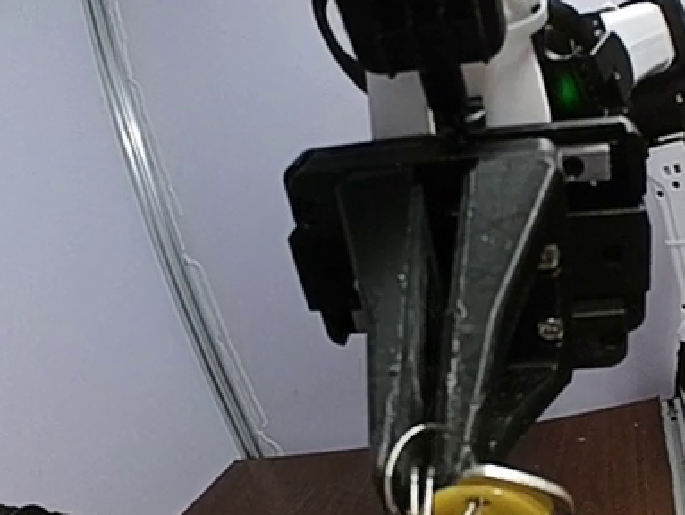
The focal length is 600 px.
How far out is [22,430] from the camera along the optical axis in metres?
0.691

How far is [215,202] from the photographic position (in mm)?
962

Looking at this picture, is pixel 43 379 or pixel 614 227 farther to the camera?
pixel 43 379

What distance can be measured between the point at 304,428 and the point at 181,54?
656 millimetres

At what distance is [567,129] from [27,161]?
0.846 m

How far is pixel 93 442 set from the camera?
2.574 ft

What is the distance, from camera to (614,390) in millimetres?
733

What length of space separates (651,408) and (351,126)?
1.827 feet

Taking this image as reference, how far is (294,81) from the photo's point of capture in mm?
847

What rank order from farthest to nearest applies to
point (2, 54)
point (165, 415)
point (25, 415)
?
point (165, 415)
point (2, 54)
point (25, 415)

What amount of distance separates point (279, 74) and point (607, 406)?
66.1 centimetres

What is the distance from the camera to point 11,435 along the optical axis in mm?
675

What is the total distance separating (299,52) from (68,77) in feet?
1.313

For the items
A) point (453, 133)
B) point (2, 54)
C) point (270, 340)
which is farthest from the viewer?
point (270, 340)

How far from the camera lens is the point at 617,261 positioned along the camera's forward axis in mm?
149

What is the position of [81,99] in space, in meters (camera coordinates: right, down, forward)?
(-0.440, -0.256, 0.919)

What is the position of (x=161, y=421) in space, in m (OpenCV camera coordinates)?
(-0.291, 0.258, 0.910)

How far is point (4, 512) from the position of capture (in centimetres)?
41.3

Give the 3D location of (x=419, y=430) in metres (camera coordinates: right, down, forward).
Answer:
(0.013, 0.030, 0.099)

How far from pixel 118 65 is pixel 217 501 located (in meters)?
0.733

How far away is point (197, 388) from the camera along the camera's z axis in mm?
1002

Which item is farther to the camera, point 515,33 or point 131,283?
point 131,283
